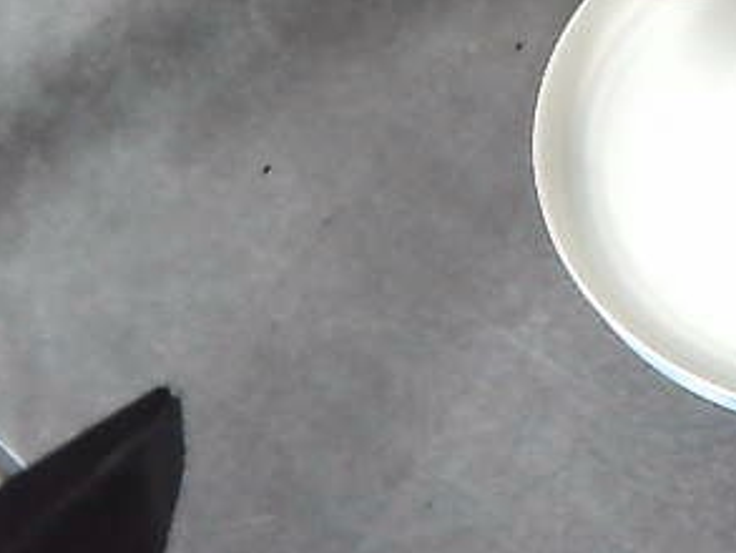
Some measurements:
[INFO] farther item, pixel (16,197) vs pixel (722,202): Pixel (16,197)
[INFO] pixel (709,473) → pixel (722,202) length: 9.7 cm
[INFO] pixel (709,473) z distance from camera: 37.5 cm
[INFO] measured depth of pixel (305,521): 42.5 cm
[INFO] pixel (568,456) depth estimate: 39.6 cm
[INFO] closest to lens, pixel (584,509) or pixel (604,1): Pixel (584,509)
